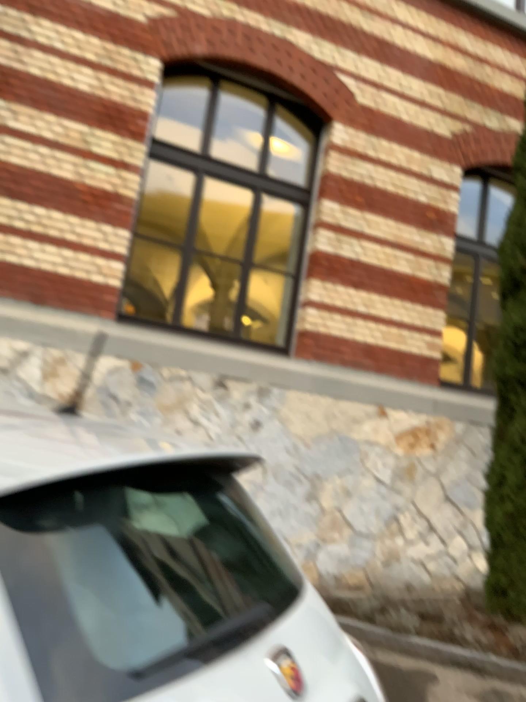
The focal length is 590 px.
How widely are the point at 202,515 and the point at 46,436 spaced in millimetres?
436

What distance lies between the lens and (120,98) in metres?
4.94

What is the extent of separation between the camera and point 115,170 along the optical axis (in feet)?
16.1

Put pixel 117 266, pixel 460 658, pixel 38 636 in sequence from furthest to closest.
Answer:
pixel 117 266 > pixel 460 658 > pixel 38 636

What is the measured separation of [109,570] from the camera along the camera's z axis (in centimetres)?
107

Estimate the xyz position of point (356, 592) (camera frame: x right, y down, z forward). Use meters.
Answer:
(0.73, 1.92, 4.58)

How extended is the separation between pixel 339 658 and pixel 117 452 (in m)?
0.85

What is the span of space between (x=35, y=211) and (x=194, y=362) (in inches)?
67.9

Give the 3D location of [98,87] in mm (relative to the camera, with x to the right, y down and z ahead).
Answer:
(-1340, -2094, 4867)

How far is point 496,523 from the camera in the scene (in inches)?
171

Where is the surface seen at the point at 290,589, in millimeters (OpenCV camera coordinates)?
(72, 622, 1501)

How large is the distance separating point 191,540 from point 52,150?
423cm

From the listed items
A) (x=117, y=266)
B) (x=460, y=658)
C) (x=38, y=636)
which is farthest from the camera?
(x=117, y=266)

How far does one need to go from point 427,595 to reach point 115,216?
152 inches

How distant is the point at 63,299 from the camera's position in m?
4.68

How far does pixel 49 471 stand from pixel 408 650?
3727 mm

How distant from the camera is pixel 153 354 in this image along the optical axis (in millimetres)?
4777

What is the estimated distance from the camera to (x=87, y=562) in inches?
40.9

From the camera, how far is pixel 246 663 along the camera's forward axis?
1152 mm

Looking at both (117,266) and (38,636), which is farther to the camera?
(117,266)

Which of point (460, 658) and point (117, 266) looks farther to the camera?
point (117, 266)

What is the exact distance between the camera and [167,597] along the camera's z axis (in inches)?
45.2
